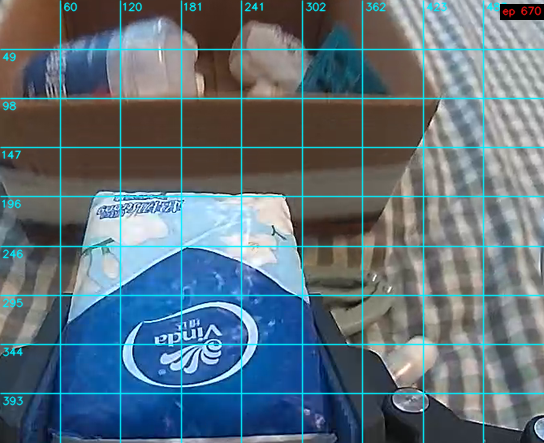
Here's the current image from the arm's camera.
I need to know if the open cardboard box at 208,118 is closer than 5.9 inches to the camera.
No
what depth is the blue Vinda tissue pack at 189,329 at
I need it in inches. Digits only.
4
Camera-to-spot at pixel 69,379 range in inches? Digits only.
3
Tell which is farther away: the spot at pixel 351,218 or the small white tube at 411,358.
spot at pixel 351,218
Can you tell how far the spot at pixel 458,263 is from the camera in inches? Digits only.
11
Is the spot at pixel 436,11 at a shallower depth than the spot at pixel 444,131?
No
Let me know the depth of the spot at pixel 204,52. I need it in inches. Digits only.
15
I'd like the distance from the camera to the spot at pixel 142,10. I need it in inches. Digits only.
13
